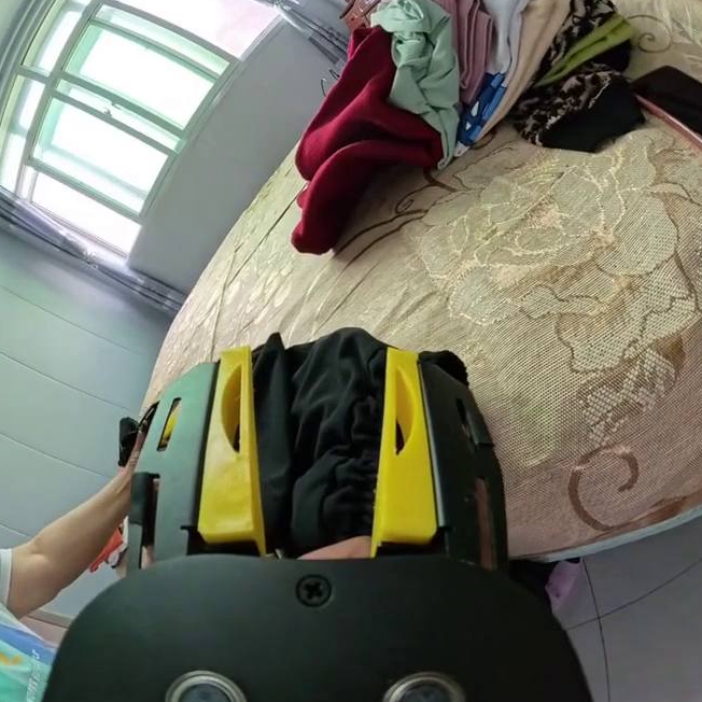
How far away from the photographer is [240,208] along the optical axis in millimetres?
2655

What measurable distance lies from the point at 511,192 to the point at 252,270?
960mm

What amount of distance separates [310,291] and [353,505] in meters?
0.488

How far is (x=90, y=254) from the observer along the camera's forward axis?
2.605m

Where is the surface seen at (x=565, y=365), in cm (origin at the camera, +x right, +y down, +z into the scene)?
(17.7, 1.0, 21.3)

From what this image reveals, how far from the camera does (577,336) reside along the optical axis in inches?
8.44

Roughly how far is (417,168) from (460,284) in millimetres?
369

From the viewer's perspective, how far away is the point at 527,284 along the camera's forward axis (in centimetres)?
27.1

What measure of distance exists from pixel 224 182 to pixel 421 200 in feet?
9.011

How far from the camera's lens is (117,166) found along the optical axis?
7.250 feet

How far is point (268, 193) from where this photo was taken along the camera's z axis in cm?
166.2

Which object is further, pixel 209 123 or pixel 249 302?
pixel 209 123

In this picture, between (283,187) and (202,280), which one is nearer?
(283,187)

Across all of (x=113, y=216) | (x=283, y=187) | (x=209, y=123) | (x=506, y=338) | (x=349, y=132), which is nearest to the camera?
(x=506, y=338)

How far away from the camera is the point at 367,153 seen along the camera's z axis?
0.485 meters

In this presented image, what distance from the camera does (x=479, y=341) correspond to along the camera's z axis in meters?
0.289

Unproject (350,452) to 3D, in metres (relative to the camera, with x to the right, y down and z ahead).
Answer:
(0.000, 0.095, 0.274)

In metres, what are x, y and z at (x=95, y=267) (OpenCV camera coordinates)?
(-3.009, -1.047, 2.702)

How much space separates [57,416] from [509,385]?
11.236ft

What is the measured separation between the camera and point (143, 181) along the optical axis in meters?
2.395

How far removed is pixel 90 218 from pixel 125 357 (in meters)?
1.755

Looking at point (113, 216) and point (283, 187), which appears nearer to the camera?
point (283, 187)

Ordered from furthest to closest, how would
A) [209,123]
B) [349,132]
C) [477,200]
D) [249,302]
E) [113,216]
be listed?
[113,216] > [209,123] > [249,302] > [349,132] > [477,200]
